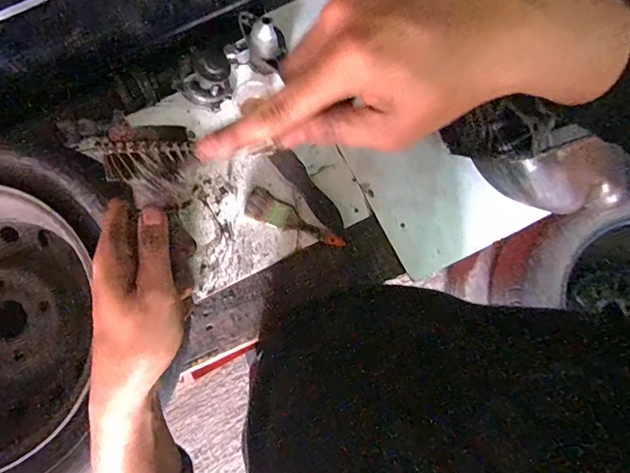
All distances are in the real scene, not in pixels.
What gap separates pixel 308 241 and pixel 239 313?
0.556 feet

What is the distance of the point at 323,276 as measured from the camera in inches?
31.30

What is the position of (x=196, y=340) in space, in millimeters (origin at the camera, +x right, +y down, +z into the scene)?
(-198, 172, 752)

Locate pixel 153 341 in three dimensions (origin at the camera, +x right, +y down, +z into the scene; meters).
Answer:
(-0.099, 0.064, 0.274)

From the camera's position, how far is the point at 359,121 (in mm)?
232

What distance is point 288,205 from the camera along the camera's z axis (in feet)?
2.56

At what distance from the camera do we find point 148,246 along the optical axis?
285 millimetres

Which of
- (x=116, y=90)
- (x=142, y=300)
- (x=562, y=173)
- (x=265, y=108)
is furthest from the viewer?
(x=116, y=90)

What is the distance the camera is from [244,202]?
0.79 metres

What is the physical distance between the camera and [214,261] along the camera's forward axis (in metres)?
0.77

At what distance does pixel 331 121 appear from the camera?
23.2 centimetres

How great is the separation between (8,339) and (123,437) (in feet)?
1.71

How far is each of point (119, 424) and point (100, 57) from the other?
0.64m

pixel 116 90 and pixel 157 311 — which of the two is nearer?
pixel 157 311

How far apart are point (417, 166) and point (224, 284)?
38.5 centimetres

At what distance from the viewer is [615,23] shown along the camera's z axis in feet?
0.74

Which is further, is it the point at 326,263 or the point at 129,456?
the point at 326,263

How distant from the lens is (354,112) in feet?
0.75

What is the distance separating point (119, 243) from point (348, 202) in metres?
0.55

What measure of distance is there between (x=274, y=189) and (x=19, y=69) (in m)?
0.44

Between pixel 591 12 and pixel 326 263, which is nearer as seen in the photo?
pixel 591 12

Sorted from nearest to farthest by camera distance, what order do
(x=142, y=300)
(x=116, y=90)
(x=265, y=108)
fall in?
(x=265, y=108), (x=142, y=300), (x=116, y=90)

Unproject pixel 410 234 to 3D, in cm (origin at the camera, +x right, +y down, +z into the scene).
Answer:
(16.2, -0.4, 79.9)
